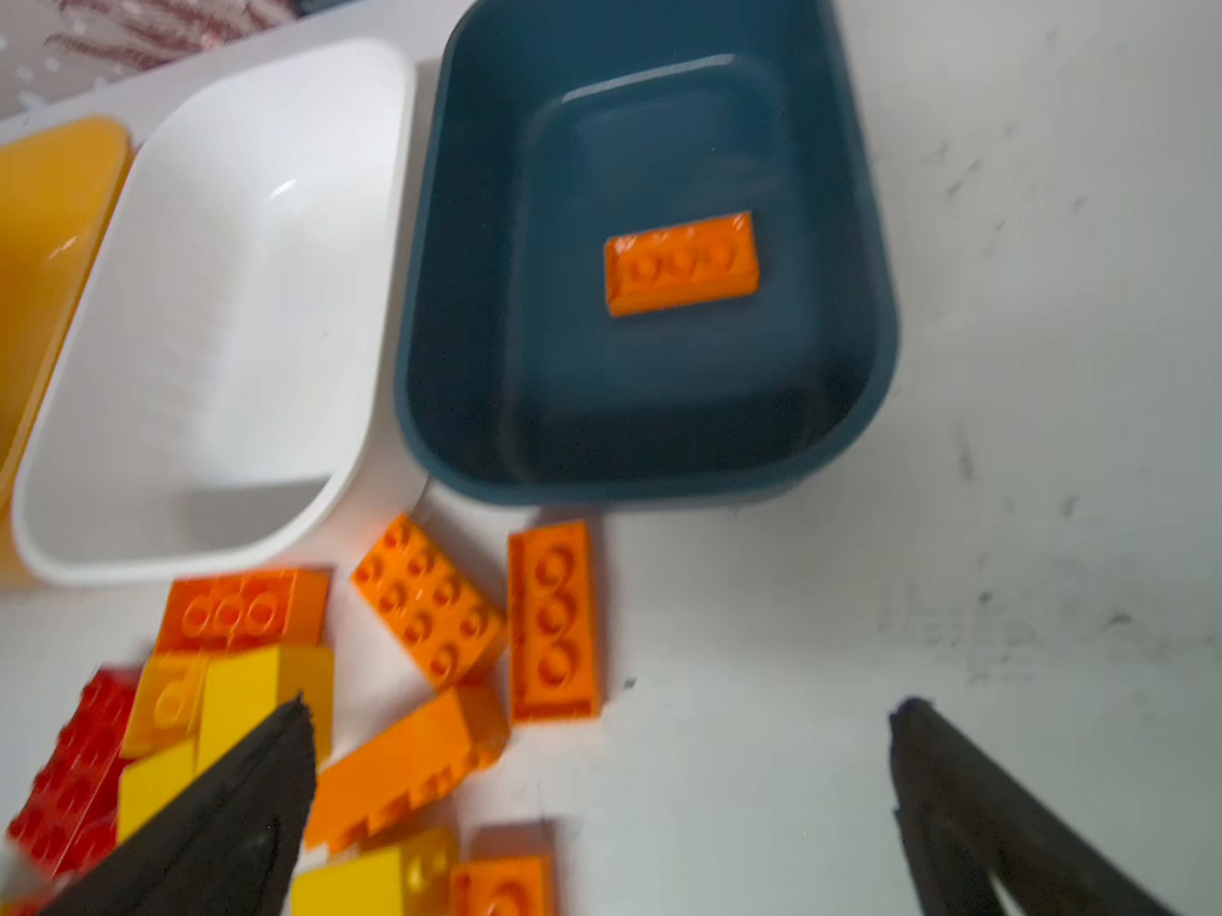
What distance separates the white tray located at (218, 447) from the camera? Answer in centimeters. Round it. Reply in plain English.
The estimated depth of the white tray located at (218, 447) from the camera is 30 centimeters.
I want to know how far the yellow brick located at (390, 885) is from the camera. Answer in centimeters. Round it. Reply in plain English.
From the lens, the yellow brick located at (390, 885) is about 18 centimeters away.
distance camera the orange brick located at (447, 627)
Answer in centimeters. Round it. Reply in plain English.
The orange brick located at (447, 627) has a depth from the camera of 22 centimeters.
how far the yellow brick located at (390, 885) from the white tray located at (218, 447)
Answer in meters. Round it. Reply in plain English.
The distance separating the yellow brick located at (390, 885) and the white tray located at (218, 447) is roughly 0.21 meters.
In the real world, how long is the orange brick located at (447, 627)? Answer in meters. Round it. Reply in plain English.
End to end, the orange brick located at (447, 627) spans about 0.07 meters.
